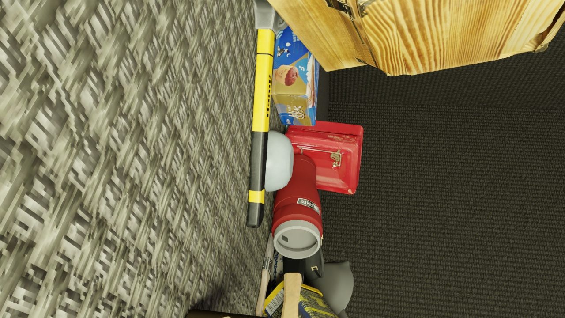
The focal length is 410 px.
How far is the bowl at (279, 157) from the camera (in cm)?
69.3
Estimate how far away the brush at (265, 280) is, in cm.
69.9
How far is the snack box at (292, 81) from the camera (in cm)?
75.3
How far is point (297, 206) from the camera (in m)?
0.693
